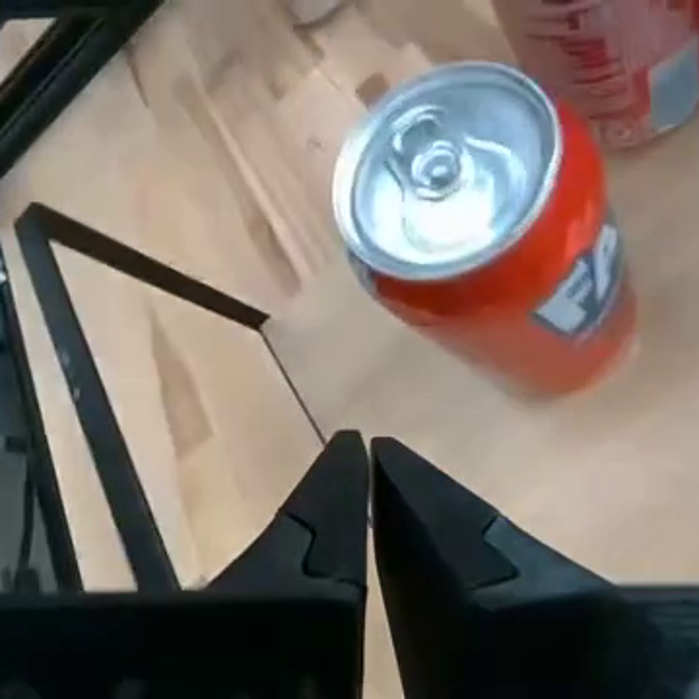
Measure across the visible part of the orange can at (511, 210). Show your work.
Real size ≈ 6.1 cm
Edge pixels: (419, 328), (582, 121)
Apparent size = √((582 - 419)² + (328 - 121)²) = 263 px
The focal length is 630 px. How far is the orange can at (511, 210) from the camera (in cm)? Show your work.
Depth = focal length · real size / apparent size = 630 · 6.1 / 263 = 14.6 cm
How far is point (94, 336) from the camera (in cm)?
45.5
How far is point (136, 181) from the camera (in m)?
0.47
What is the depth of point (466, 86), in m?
0.15
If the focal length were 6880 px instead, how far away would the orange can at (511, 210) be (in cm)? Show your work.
Depth = focal length · real size / apparent size = 6880 · 6.1 / 263 = 159.6 cm
